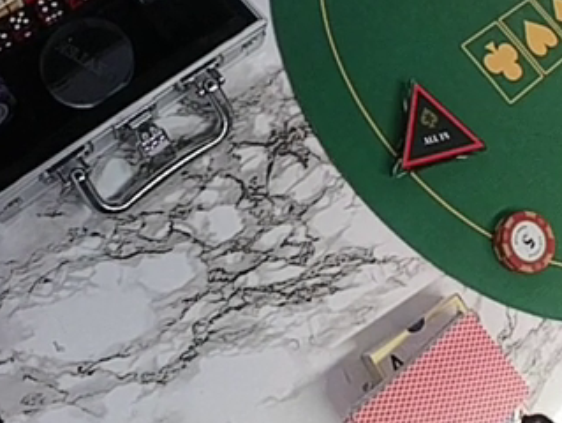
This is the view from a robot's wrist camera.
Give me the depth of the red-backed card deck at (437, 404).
30.4 centimetres

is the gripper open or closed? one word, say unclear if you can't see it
Unclear

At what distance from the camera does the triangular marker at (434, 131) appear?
37.3 centimetres

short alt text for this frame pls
Poker gear on a marble-look surface

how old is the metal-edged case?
Can't tell from a photo

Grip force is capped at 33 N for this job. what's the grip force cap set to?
The grip force cap is 33 N.

